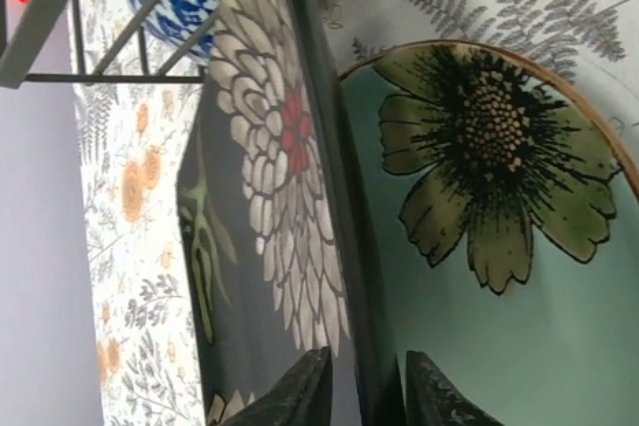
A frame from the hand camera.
Looking at the image, how far left or right of the fingertips is the green plate @ [527, 266]? Reply in plain English.
Answer:
I'd say 5.0 cm to the right.
Looking at the image, how far left or right of the fingertips is the dish rack @ [7, 54]? Reply in plain English.
Answer:
I'd say 13.1 cm to the left.
How deep is the green plate @ [527, 266] relative to the fingertips, in the gripper's pointing direction? Reply in plain English.
Answer:
The green plate @ [527, 266]: 4.0 cm.
If the end effector travels 30 cm straight along where it's pointed, does it stop short of the dish rack @ [7, 54]?
Answer:
No.
